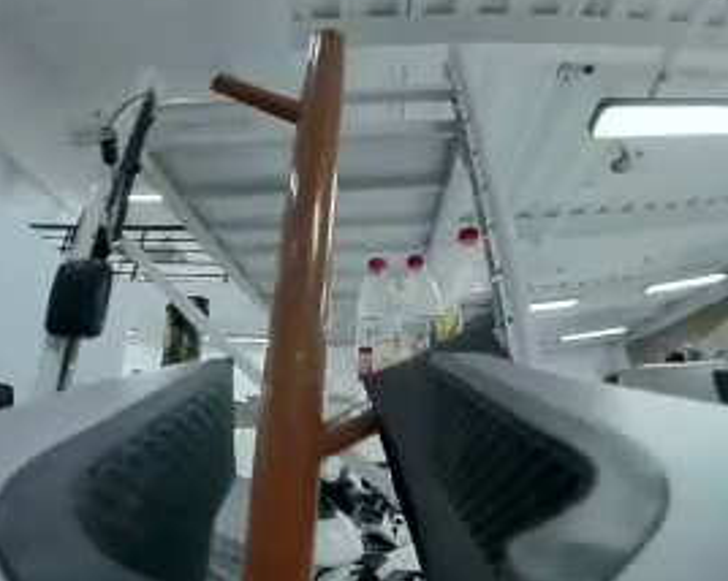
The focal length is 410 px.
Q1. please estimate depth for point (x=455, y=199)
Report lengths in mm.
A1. 846mm

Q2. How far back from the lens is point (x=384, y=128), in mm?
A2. 657mm

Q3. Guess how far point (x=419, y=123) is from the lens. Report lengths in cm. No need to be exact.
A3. 65cm

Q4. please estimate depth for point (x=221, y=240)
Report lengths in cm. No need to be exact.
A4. 108cm

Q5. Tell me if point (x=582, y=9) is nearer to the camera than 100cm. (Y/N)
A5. N

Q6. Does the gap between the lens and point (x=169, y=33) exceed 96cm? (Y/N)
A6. Y

